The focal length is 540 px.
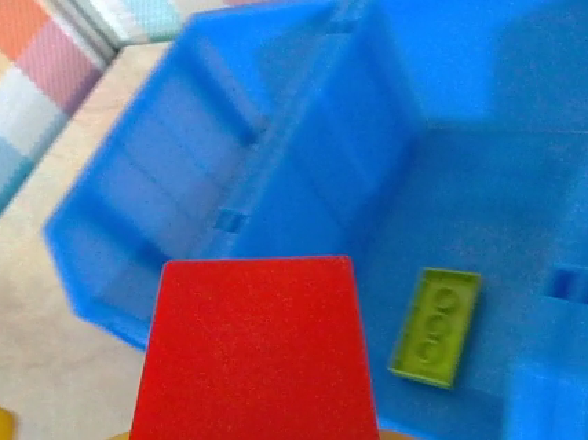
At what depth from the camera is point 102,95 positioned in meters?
0.69

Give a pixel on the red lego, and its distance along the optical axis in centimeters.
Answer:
(254,366), 7.4 centimeters

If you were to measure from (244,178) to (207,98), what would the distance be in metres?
0.17

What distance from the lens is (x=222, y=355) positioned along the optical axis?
0.07 metres

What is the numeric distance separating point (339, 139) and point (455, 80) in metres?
0.09

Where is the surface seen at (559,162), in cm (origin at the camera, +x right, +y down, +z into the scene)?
(15.4, -3.3, 32.9)

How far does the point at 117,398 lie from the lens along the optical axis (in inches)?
14.95

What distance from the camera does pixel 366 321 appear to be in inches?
12.73

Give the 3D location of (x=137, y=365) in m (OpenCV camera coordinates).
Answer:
(-0.117, 0.109, 0.391)

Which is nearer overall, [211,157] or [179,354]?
[179,354]

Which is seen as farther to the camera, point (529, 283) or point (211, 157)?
point (211, 157)

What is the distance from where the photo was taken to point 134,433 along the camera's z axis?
0.07m

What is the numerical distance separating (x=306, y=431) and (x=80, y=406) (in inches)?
15.01

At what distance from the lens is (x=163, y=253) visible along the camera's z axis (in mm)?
411

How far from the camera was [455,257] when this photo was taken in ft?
1.06

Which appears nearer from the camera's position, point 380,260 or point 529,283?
point 529,283

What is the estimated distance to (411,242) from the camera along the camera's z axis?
1.122 feet

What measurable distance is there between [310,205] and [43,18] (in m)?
0.61
